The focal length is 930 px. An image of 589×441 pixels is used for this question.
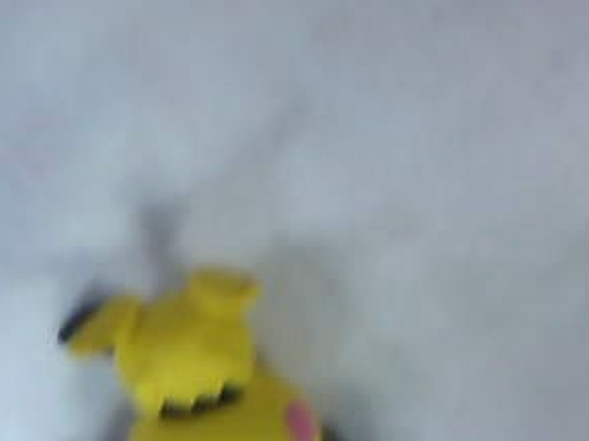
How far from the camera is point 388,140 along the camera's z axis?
16.3cm

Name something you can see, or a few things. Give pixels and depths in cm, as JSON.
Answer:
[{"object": "yellow black-eared doll", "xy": [210, 425], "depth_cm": 15.3}]

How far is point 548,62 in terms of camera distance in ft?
0.530

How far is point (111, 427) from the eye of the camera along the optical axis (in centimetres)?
17.8

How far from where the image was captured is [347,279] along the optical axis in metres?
0.172

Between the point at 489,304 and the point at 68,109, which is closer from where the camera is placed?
the point at 68,109

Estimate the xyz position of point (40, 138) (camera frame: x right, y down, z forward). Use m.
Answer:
(-0.044, -0.014, 0.156)

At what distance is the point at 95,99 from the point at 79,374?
0.053 metres

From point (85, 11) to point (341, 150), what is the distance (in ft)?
0.162

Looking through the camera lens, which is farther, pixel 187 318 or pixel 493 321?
pixel 493 321

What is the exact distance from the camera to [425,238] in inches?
6.72

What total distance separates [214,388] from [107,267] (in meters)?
0.032

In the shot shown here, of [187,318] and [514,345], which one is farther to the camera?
[514,345]

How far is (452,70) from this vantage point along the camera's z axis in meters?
0.160

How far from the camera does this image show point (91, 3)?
0.149m

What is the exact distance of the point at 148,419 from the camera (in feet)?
0.516

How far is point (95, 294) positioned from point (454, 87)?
2.85 inches

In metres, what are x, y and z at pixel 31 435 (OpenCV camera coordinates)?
(-0.051, 0.042, 0.177)
